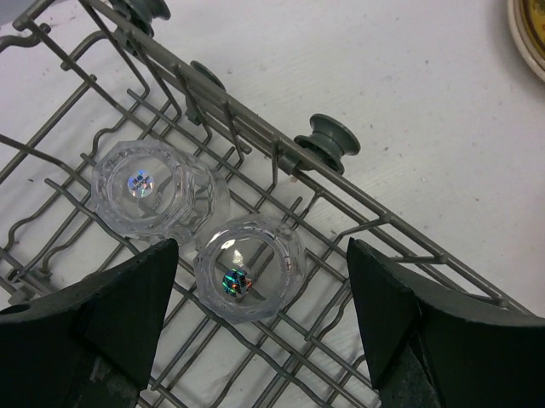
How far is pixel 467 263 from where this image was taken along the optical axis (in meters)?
0.230

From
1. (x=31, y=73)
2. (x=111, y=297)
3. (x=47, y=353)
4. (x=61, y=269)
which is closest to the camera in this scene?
(x=47, y=353)

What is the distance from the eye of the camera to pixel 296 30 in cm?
25.4

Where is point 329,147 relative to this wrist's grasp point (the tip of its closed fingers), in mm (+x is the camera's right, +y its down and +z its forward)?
(32, -52, 5)

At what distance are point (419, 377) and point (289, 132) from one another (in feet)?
0.638

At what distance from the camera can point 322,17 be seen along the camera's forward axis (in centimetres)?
25.6

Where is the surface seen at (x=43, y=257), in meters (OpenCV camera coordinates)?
(-0.159, 0.035, 0.224)

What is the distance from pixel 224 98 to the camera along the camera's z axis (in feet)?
0.500

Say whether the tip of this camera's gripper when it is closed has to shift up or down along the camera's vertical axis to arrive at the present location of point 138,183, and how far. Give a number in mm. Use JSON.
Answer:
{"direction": "up", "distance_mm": 36}

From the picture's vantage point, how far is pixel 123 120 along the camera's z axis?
23.9cm

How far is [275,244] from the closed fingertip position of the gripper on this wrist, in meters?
0.010

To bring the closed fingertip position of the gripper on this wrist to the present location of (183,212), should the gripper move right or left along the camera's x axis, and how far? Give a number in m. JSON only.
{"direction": "left", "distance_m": 0.038}

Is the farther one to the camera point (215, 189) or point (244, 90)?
point (244, 90)

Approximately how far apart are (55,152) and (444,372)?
26.9cm

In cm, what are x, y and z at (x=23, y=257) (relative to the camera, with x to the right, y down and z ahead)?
(-17.5, 3.5, 22.6)

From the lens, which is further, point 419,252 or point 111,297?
point 419,252

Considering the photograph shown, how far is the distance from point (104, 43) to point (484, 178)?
30.1 centimetres

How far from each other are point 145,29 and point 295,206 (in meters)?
0.136

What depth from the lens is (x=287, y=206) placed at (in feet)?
0.763

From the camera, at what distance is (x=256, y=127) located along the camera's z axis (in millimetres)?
151

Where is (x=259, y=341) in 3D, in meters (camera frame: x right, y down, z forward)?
(-0.012, 0.089, 0.218)

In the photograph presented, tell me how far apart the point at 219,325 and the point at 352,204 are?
0.123 meters

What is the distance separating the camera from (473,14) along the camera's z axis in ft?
0.842

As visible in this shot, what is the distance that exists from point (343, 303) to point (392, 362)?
134 mm

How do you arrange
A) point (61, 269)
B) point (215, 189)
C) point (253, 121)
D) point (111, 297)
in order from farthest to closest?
point (61, 269) > point (215, 189) > point (253, 121) > point (111, 297)

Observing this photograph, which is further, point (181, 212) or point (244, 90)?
point (244, 90)

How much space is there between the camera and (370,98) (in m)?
0.246
